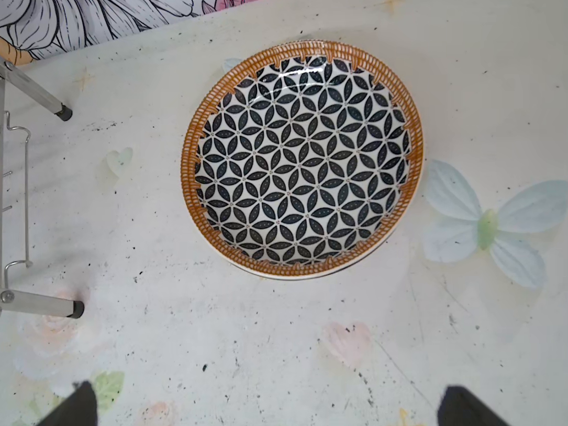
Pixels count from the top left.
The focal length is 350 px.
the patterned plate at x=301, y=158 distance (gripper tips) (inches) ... 9.7
